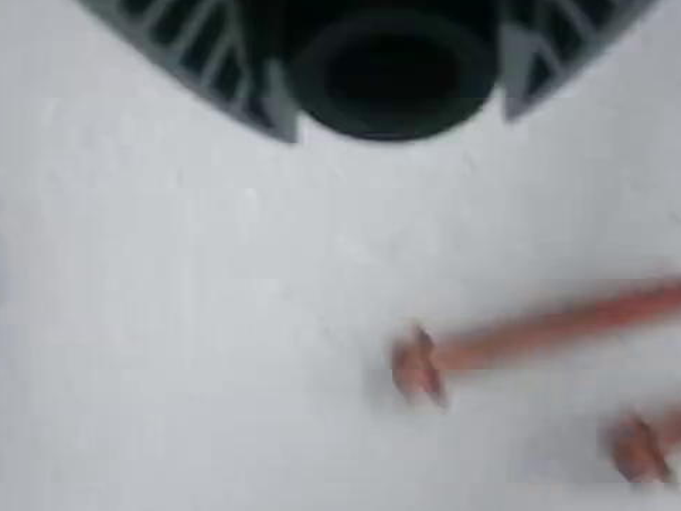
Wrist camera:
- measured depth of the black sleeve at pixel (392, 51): 3.7 in
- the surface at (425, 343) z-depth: 11.7 in
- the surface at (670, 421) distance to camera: 10.8 in
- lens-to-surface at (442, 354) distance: 11.7 in
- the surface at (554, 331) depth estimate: 11.3 in
